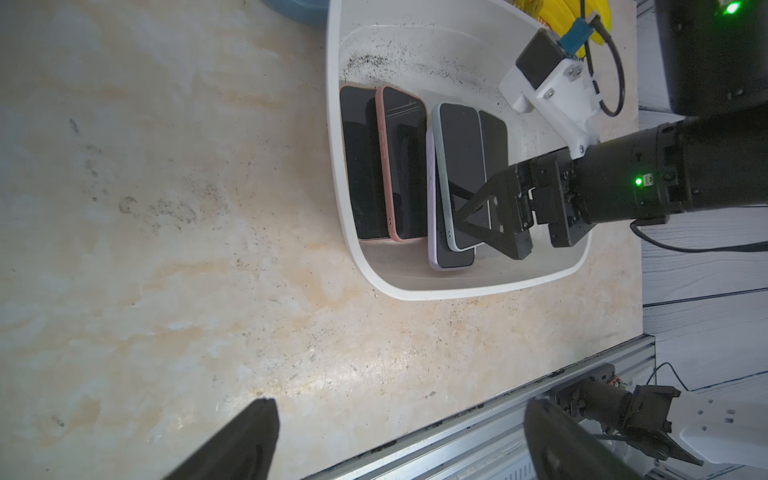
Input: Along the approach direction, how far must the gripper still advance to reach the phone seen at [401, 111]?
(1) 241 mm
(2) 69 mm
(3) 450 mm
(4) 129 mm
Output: 1
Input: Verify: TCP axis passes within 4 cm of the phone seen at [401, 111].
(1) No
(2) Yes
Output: 1
